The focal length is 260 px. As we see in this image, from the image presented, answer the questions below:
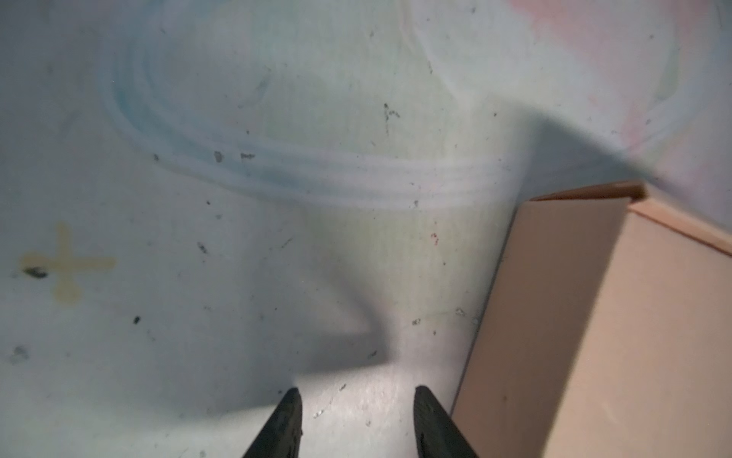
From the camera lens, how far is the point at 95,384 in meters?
0.087

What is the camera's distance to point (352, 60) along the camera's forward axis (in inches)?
3.69

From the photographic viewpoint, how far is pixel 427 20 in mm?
98

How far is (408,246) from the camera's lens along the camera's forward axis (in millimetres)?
106

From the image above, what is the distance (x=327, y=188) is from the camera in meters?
0.097

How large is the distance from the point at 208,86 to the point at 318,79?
37 millimetres

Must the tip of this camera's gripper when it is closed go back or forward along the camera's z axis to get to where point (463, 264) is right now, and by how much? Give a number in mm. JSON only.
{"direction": "forward", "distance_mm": 19}

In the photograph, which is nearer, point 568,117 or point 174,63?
point 174,63

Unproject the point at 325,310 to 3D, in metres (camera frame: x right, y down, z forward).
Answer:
(-0.012, 0.022, 0.102)

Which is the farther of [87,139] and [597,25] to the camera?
[597,25]

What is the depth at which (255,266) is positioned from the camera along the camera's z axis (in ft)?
0.309

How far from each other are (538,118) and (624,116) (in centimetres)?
5.0

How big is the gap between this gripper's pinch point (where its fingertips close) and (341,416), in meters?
0.021

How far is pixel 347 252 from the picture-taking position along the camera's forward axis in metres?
0.101

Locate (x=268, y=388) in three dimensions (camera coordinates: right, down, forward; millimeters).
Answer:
(-34, 50, 100)

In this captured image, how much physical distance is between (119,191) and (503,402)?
149mm

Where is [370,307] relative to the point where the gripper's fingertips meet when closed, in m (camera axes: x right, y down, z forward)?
(0.007, -0.029, 0.012)

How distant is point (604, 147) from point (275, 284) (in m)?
0.162

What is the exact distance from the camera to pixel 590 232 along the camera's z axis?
0.082 metres

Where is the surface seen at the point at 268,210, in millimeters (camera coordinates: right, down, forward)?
(-32, -13, 93)

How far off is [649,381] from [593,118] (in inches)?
4.12

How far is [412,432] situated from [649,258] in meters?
0.106

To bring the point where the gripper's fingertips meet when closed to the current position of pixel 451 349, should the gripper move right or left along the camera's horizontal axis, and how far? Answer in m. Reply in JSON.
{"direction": "right", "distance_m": 0.044}

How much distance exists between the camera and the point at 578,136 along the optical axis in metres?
0.119

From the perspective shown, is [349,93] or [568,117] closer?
[349,93]
